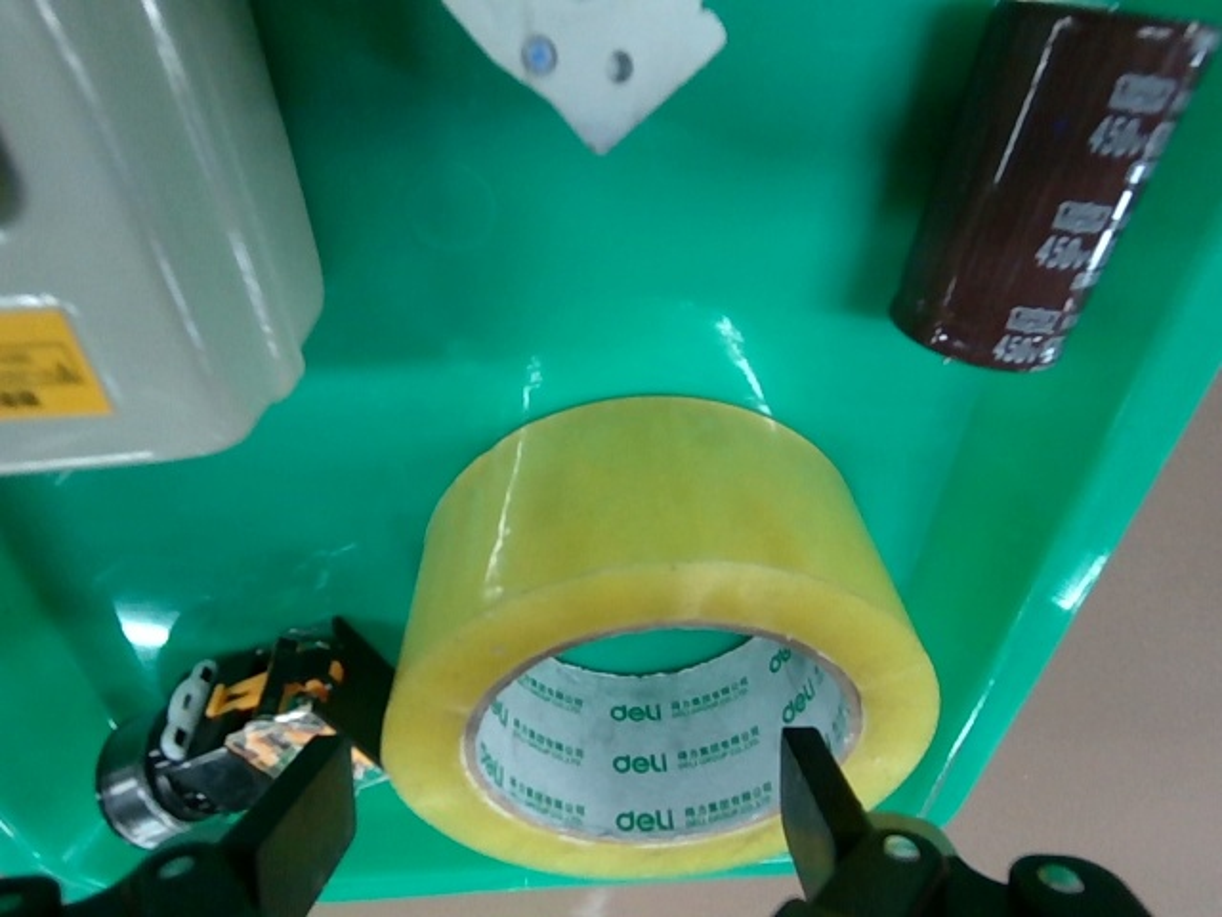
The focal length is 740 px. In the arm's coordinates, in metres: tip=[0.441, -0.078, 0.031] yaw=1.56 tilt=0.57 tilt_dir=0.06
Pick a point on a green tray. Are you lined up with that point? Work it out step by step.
Green tray: at (520, 276)
Going straight down, the gripper lands at: (569, 622)
Gap right in the picture: about -0.003 m
Gap up in the picture: about 0.094 m
Picture right, in the arm's axes = (cos(yaw), sin(yaw)) = (cos(1.56), sin(1.56)) = (0.011, 1.000)
Picture up, in the arm's axes = (-sin(yaw), cos(yaw)) = (-1.000, 0.011)
Move = gap right * picture right + gap up * picture up = -0.003 * (0.011, 1.000) + 0.094 * (-1.000, 0.011) = (-0.094, -0.002) m
New position = tip + move = (0.441, -0.078) + (-0.094, -0.002) = (0.347, -0.080) m
Distance to move = sqrt((-0.094)^2 + (-0.002)^2) = 0.094 m
Lined up (within 0.02 m)? 0.094 >= 0.02, so no
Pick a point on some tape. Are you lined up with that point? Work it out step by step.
Tape: at (634, 514)
Going straight down, the gripper lands at: (569, 622)
Gap right in the picture: about 0.015 m
Gap up in the picture: about 0.064 m
Picture right, in the arm's axes = (cos(yaw), sin(yaw)) = (cos(1.56), sin(1.56)) = (0.011, 1.000)
Picture up, in the arm's axes = (-sin(yaw), cos(yaw)) = (-1.000, 0.011)
Move = gap right * picture right + gap up * picture up = 0.015 * (0.011, 1.000) + 0.064 * (-1.000, 0.011) = (-0.064, 0.016) m
New position = tip + move = (0.441, -0.078) + (-0.064, 0.016) = (0.377, -0.062) m
Distance to move = sqrt((-0.064)^2 + 0.016^2) = 0.066 m
Lined up (within 0.02 m)? 0.066 >= 0.02, so no
